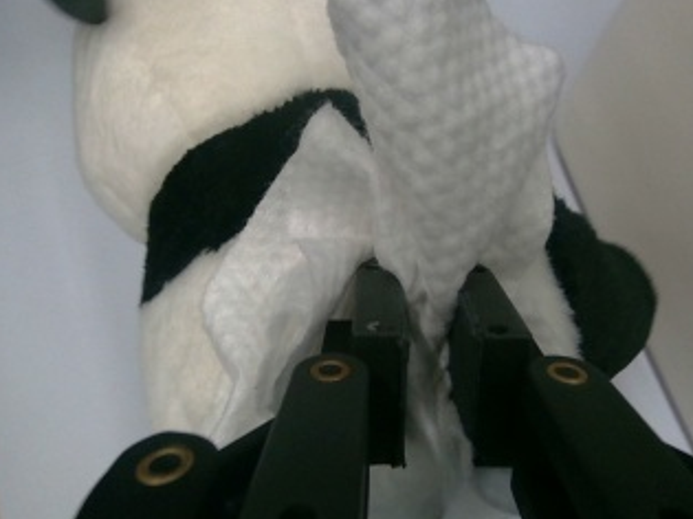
<question>What depth would a depth sensor at the camera report for the panda plush seen at (236,161)?</question>
<answer>113 mm</answer>
<question>nearer the camera? the surface at (551,425) or the surface at (245,350)</question>
<answer>the surface at (551,425)</answer>
<question>Work out how far the white textured wipe seen at (449,137) is from the camera's viewpoint.</question>
<answer>77 mm</answer>
<question>distance from camera to the surface at (678,418)?</question>
<answer>217 mm</answer>
<question>what is distance of the surface at (412,465) to the camera</question>
<answer>88 mm</answer>
<question>Measured from the camera, is the surface at (445,133) farther than the surface at (375,267)? (Y/N)</question>
<answer>N</answer>
<question>Can you estimate how far the panda plush seen at (236,161) is from the white textured wipe seen at (449,137)?</question>
<answer>56 mm</answer>
